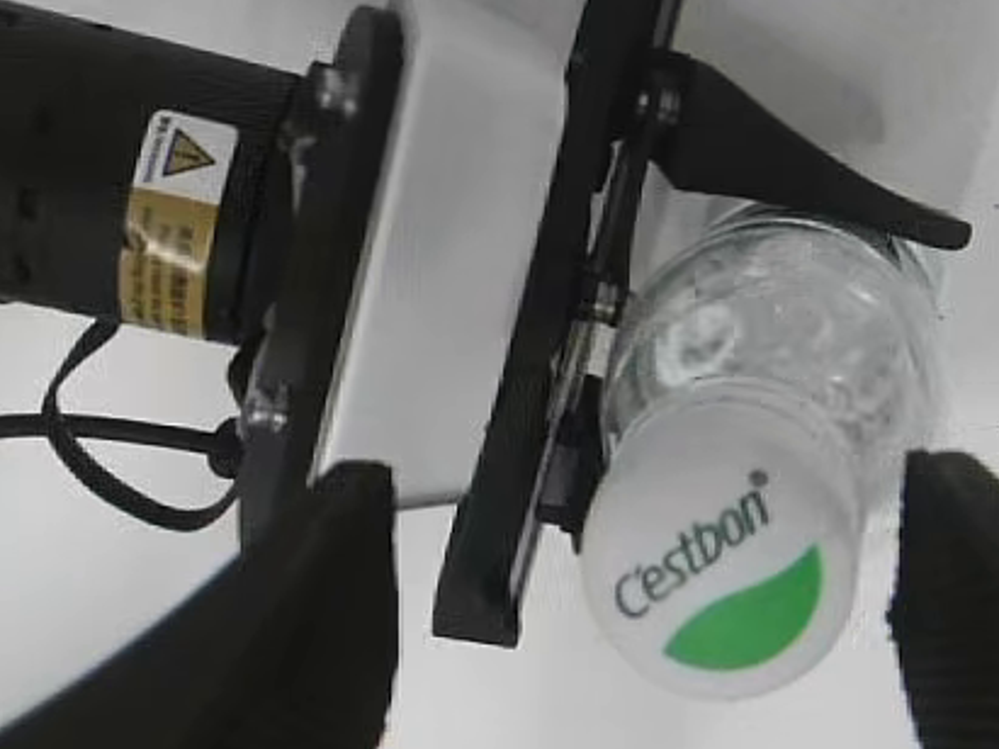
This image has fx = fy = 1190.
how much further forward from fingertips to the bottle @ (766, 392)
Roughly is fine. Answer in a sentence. Along where the gripper points, the separation between its tips and the bottle @ (766, 392) is 2 cm.
